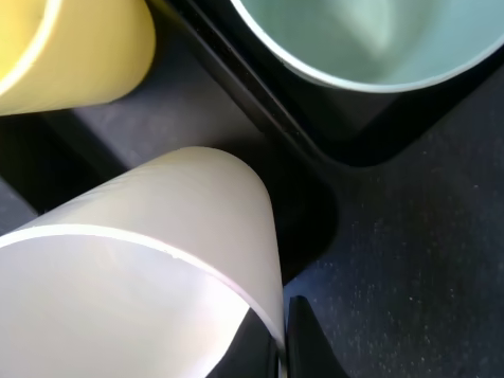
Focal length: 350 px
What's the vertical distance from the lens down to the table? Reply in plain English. The lens's height over the table is 15.8 cm.
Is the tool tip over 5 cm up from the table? yes
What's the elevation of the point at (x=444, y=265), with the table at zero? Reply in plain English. Relative to the table, the height of the point at (x=444, y=265) is 0.0 cm.
